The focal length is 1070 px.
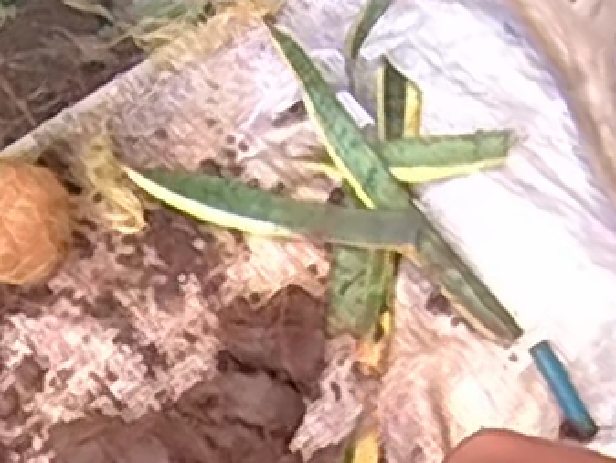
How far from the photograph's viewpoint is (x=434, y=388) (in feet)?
2.22

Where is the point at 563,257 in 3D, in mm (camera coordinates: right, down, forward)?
(164, 16, 713)

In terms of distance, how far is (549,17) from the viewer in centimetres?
75.0

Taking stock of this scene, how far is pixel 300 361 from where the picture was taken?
674 millimetres

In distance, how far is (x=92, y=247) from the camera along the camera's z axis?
2.363 feet

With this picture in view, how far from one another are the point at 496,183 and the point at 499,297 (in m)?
0.08

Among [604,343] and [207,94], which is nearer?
[604,343]

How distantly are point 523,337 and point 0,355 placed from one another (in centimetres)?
33.6

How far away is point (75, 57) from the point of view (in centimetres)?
78.7

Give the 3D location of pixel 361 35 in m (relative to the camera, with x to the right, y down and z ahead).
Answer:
(0.039, -0.144, 0.793)

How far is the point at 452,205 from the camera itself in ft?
2.43

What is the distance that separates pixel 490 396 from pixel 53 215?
0.974ft

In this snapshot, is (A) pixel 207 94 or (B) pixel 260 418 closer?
(B) pixel 260 418

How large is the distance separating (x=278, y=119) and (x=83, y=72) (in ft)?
0.50

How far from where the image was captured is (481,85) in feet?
2.58

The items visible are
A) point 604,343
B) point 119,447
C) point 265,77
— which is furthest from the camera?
point 265,77

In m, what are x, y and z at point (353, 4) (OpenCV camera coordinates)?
(0.034, -0.169, 0.803)

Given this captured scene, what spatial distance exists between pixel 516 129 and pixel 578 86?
0.05 m

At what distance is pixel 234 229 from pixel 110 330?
109 mm

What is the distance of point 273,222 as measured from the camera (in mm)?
722

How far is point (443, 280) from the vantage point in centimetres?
71.2

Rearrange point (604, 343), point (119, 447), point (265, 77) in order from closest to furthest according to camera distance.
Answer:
point (119, 447)
point (604, 343)
point (265, 77)
